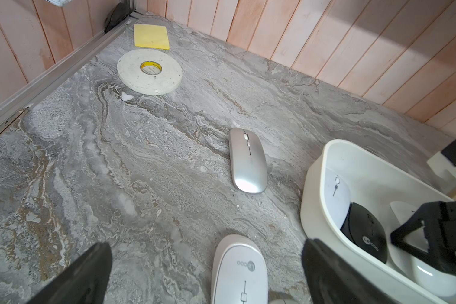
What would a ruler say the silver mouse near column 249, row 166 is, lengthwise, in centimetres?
9.8 cm

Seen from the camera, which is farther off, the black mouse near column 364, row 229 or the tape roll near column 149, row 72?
the tape roll

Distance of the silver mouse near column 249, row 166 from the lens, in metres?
0.296 m

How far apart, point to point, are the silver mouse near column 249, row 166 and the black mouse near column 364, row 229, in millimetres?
168 mm

